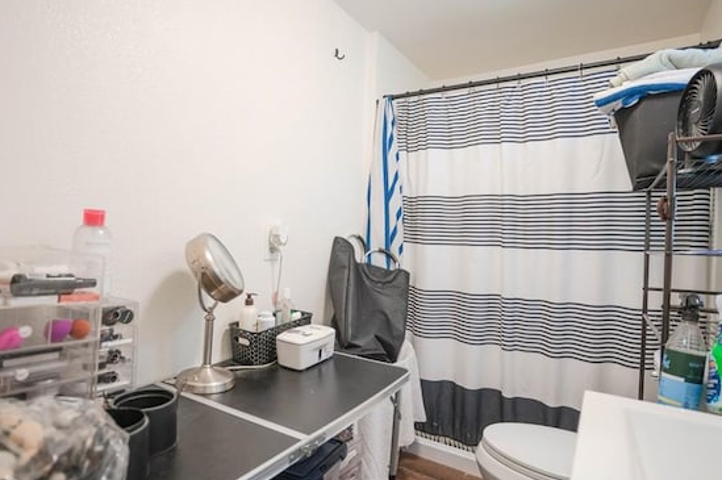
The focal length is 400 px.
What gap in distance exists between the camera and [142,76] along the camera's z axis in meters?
1.09

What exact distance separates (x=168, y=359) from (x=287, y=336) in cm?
38

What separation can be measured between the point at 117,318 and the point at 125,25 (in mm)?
783

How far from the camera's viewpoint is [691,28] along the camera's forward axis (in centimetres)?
207

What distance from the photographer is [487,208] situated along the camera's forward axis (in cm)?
206

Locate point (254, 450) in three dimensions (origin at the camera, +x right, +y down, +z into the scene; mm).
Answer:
(-230, 451, 834)

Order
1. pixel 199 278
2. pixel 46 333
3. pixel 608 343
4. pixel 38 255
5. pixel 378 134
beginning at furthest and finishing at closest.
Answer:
pixel 378 134 → pixel 608 343 → pixel 199 278 → pixel 38 255 → pixel 46 333

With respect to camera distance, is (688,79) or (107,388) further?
(688,79)

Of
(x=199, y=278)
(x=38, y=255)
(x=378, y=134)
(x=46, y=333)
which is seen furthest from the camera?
(x=378, y=134)

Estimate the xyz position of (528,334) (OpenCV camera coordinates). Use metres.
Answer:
(0.80, 0.46, 1.96)

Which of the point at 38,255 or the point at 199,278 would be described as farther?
the point at 199,278

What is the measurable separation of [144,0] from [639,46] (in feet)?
8.11

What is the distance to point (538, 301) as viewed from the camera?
194 cm

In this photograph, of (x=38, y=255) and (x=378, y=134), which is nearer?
(x=38, y=255)

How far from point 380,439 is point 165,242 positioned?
1293 millimetres

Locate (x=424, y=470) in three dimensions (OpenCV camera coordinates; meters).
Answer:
(0.32, 1.18, 2.04)

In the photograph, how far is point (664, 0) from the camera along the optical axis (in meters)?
1.84

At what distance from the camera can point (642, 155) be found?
1212 mm

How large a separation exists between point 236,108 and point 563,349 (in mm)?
1753

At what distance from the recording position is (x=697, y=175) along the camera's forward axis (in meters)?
1.30

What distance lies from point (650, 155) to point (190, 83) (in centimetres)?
140

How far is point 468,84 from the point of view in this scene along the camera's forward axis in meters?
2.05

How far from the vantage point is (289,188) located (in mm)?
1667
